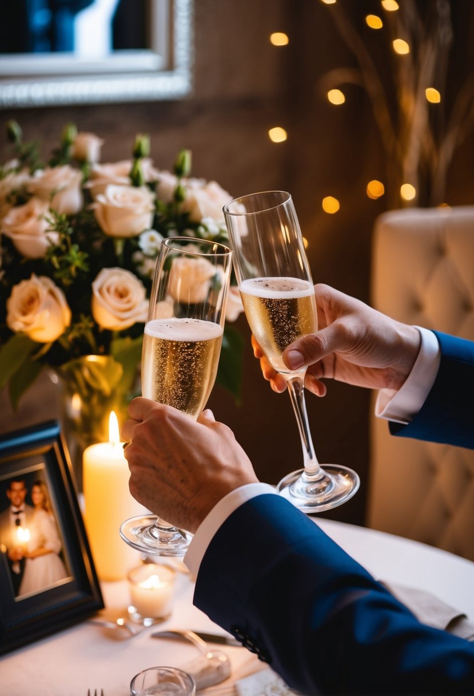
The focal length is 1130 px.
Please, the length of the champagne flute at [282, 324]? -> Approximately 24.9 cm.
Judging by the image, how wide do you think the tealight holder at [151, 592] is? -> Approximately 5.4 cm.
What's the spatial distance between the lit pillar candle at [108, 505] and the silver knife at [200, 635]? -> Approximately 15.8 cm.
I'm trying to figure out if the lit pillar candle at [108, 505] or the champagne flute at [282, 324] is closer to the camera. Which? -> The champagne flute.
